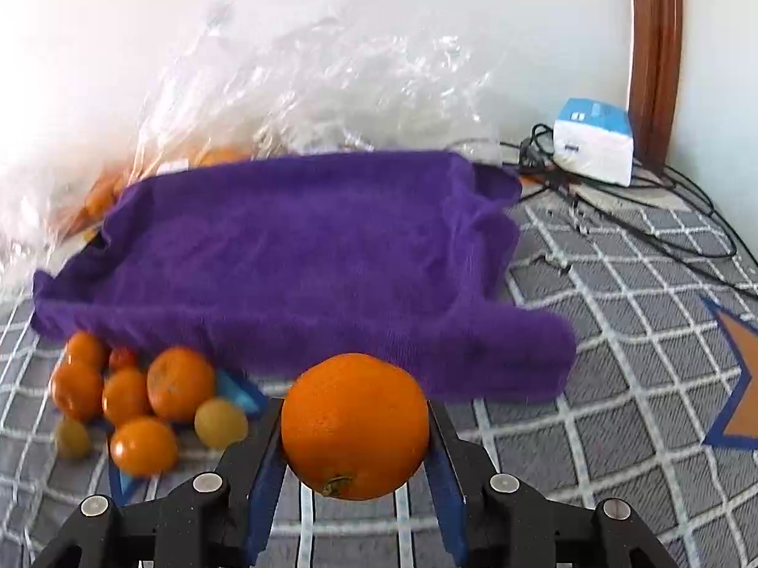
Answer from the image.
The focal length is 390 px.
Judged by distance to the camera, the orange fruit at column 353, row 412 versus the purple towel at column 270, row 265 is closer.
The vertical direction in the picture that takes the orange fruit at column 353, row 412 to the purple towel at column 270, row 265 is up.
